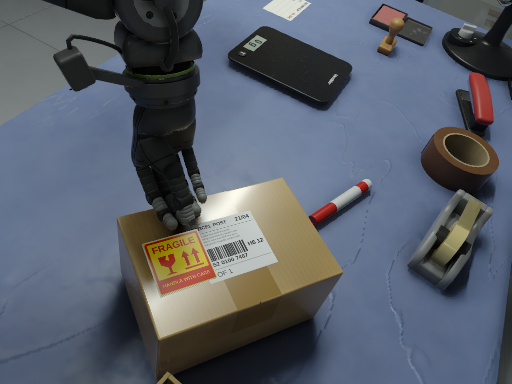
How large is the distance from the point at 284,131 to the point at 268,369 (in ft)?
1.338

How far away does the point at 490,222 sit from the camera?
0.710 meters

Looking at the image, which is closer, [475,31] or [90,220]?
[90,220]

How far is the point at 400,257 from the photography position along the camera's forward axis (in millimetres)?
628

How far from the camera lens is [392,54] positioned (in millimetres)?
1011

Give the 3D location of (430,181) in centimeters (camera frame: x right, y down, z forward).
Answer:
(29.8, -1.8, 74.8)

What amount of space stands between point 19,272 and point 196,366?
23.2cm

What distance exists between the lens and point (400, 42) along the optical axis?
3.468 ft

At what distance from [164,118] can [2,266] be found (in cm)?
29.1

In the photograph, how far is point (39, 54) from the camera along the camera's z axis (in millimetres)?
1966

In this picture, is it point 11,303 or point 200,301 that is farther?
point 11,303

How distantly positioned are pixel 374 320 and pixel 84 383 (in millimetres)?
343

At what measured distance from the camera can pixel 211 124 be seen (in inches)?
28.95

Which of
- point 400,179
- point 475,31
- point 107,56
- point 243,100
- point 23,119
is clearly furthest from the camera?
point 107,56

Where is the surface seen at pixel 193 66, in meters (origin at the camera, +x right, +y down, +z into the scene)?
(-0.053, -0.107, 0.372)

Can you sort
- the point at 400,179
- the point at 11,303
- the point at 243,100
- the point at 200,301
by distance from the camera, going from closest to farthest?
the point at 200,301
the point at 11,303
the point at 400,179
the point at 243,100

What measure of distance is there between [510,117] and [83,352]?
0.922 m

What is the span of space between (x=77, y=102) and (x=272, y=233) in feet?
1.409

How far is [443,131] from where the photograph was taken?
767 millimetres

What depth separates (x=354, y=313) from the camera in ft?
1.821

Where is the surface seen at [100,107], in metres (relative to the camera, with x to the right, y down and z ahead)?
(-0.252, -0.137, 0.711)

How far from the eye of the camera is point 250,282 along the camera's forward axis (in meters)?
0.430

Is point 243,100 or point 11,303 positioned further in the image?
point 243,100
